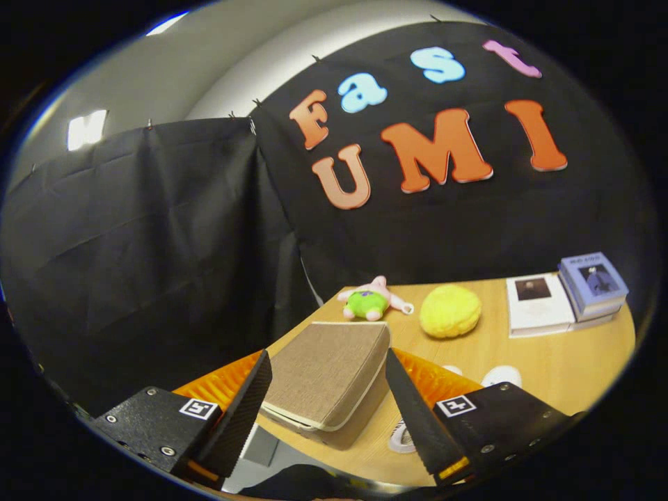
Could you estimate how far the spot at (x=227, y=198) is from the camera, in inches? Looks like 43.4 in.
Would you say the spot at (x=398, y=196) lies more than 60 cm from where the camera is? Yes
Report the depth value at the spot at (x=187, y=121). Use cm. The depth is 100.9 cm.
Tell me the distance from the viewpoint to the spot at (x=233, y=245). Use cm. The camera is 109.8 cm from the spot at (x=233, y=245).
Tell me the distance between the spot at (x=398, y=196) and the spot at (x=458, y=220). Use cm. About 27.3 cm apart.
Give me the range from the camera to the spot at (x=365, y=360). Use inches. That's 12.8 in.
